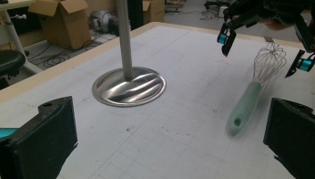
Q: the camera and the whisk at pixel <244, 108> more than 160mm apart? Answer in JSON.
A: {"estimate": true}
Q: Distance of the point at <211, 28> from the lens in millimeters? Answer in JSON.
A: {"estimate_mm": 2681}
Q: How far away from the viewer does the point at <213, 7> sit in millimeters? Answer in JSON.
A: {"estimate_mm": 3653}
Q: Depth-wise, which is further back, the point at <247, 131> or the point at <17, 17>? Answer in JSON.
A: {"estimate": "point at <17, 17>"}
